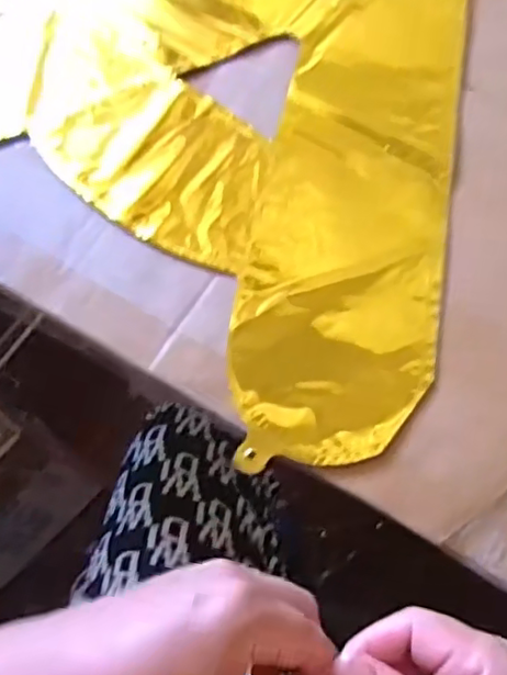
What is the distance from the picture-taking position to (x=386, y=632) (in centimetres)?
26.6

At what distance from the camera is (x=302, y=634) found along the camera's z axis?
10.43 inches

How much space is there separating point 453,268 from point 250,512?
0.982 feet

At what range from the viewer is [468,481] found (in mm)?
326

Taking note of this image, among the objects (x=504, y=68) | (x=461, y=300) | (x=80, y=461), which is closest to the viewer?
(x=461, y=300)

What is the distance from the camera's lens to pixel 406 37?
44.3 centimetres

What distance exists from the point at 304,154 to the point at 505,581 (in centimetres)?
26.5

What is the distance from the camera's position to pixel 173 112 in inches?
17.33

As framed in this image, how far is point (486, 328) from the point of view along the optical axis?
0.354 meters

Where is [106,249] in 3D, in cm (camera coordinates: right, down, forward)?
(-8.1, -4.8, 40.5)

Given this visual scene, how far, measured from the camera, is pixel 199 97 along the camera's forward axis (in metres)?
0.443

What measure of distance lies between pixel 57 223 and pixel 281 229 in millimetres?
129

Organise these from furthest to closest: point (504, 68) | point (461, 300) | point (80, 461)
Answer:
point (80, 461) > point (504, 68) > point (461, 300)

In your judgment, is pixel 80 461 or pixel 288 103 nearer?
pixel 288 103

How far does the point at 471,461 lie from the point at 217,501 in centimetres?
27.8

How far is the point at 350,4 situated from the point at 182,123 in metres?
0.137

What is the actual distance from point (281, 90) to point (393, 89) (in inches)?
2.73

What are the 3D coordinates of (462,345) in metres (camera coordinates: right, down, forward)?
(0.112, 0.005, 0.354)

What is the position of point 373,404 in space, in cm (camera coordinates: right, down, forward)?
(6.3, 3.6, 34.8)

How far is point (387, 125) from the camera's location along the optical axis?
0.420 metres

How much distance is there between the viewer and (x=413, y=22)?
447mm
